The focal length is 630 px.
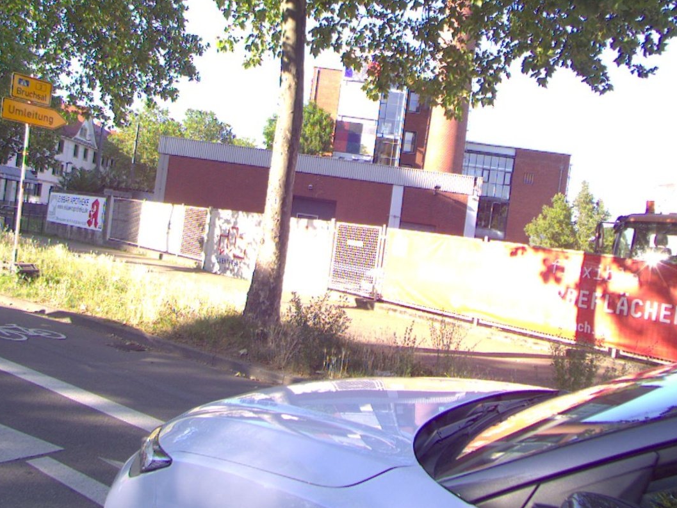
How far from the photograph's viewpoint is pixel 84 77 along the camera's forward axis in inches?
807

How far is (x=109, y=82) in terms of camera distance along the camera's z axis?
18131mm

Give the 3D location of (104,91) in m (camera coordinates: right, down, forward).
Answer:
(-7.80, -5.16, 20.50)

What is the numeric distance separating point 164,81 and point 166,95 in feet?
6.07

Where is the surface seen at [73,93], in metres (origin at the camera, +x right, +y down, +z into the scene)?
(-8.35, -4.81, 19.27)

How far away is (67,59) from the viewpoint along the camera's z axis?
19064mm

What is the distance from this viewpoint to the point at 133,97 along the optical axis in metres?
19.3

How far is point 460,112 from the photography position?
33.6 ft

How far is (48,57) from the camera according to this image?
18.0 meters

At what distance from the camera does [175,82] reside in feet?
59.2

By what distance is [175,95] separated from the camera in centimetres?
1824

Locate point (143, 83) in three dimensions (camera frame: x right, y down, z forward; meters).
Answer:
(-6.52, -5.43, 20.56)

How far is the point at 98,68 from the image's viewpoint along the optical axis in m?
20.0
